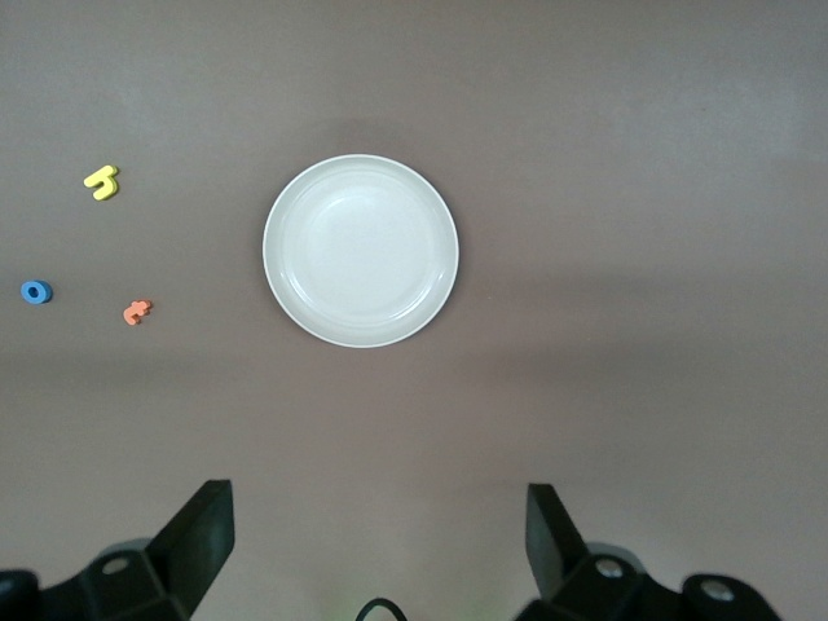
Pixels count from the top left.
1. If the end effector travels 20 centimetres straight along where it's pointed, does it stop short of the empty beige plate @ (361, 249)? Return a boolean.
True
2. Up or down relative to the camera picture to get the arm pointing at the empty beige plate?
up
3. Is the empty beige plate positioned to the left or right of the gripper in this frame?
left
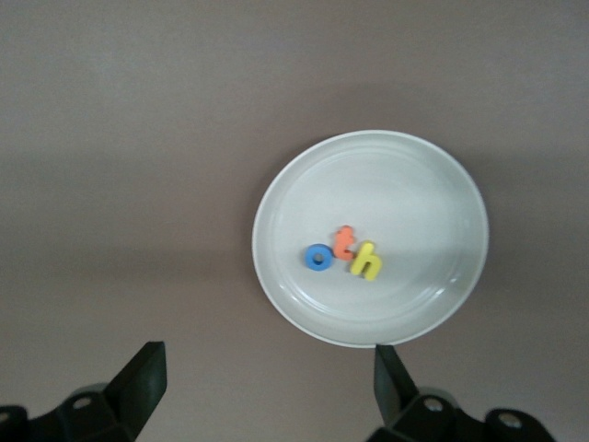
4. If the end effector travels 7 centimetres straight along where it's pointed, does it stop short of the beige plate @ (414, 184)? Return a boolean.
True
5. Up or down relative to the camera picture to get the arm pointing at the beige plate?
up
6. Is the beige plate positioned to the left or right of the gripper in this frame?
right
